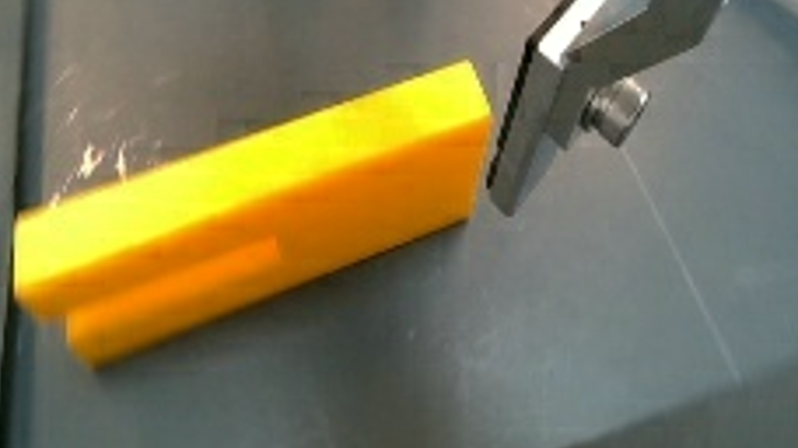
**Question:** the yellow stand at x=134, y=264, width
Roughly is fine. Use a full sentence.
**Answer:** The width across the yellow stand at x=134, y=264 works out to 5 centimeters.

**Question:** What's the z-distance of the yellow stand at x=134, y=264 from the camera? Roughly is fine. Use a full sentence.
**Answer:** Measured from the camera, the yellow stand at x=134, y=264 is 17 centimeters away.

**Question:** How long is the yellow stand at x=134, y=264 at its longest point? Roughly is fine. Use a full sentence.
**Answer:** Taking its longest dimension, the yellow stand at x=134, y=264 measures about 15 centimeters.

